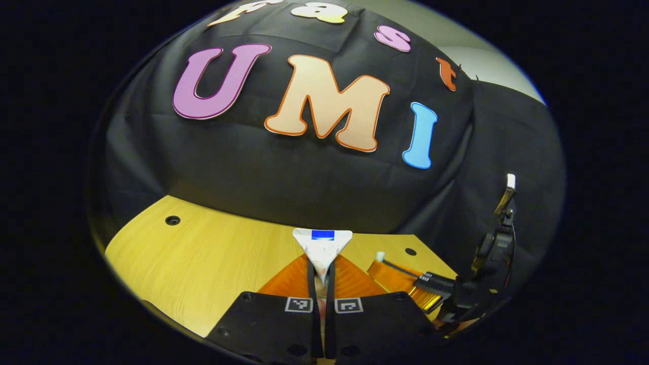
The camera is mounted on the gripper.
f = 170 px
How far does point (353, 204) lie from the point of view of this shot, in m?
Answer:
approximately 0.529 m
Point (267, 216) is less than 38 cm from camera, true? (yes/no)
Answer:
no
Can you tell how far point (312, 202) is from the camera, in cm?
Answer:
approximately 49.9 cm
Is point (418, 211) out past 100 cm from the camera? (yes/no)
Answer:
no
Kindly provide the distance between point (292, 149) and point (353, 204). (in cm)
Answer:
approximately 27.7 cm
